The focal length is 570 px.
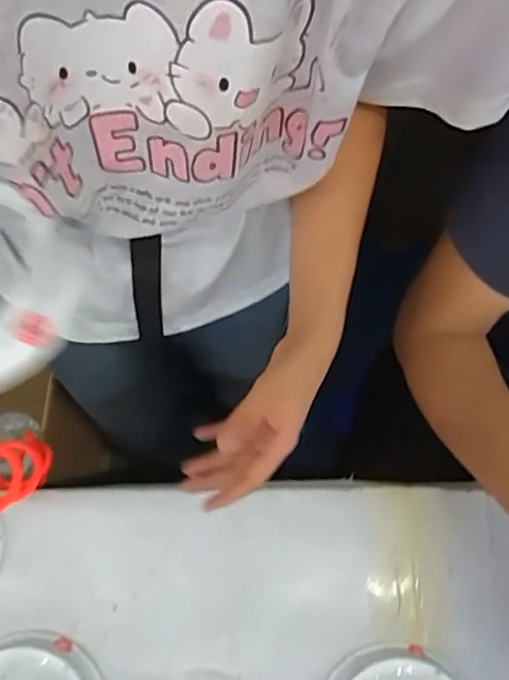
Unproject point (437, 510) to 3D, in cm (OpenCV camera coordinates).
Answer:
(19.6, 18.5, 60.9)

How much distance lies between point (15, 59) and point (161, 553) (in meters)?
0.481

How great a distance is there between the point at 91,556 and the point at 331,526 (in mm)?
259

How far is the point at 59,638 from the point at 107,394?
322 mm

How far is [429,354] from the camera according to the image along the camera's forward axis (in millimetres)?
598

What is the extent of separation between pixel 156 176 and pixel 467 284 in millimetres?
333

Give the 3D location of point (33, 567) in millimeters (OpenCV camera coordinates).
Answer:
(-231, 237, 565)

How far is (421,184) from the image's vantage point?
93.1 centimetres

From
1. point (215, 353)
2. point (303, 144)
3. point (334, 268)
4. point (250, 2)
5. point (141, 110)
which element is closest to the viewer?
point (250, 2)

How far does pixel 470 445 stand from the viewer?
1.781ft

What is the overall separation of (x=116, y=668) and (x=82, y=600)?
0.076 m

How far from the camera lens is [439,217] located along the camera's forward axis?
929mm

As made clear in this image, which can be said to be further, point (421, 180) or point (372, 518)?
point (421, 180)

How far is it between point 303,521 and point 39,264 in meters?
0.394

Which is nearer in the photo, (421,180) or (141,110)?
(141,110)

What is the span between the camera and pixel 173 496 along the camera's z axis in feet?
2.054

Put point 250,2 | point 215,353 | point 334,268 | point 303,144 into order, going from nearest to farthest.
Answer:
point 250,2
point 303,144
point 334,268
point 215,353

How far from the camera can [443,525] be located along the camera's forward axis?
0.603 metres

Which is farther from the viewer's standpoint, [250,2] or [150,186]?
[150,186]

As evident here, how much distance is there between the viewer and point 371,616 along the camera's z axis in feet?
1.833

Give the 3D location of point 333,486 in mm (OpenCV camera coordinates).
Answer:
(86, 162, 616)

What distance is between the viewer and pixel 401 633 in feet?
1.804

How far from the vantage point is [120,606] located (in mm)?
563
